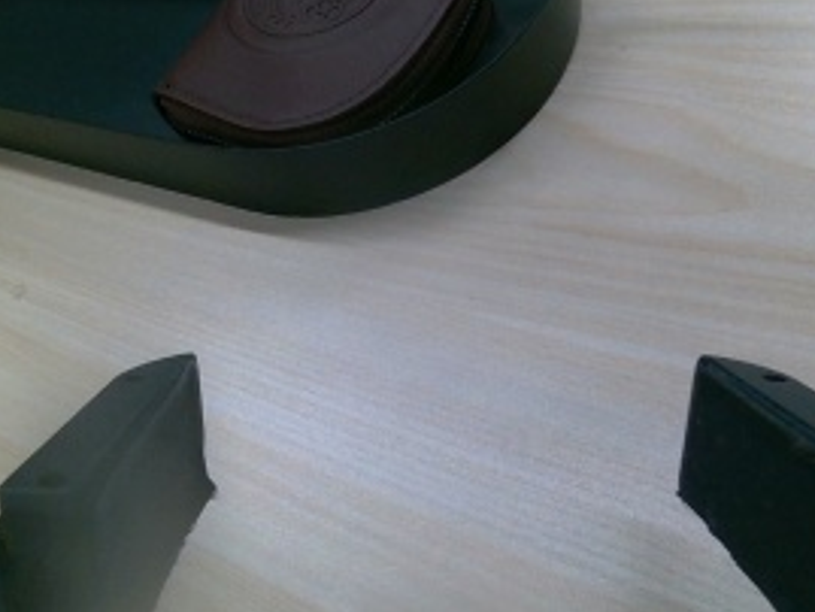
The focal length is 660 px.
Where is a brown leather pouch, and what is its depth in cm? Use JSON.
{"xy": [310, 62], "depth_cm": 18.7}
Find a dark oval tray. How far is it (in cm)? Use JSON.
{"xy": [34, 65], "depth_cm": 28.1}
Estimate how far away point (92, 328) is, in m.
0.205
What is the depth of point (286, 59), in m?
0.190
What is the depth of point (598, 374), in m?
0.156
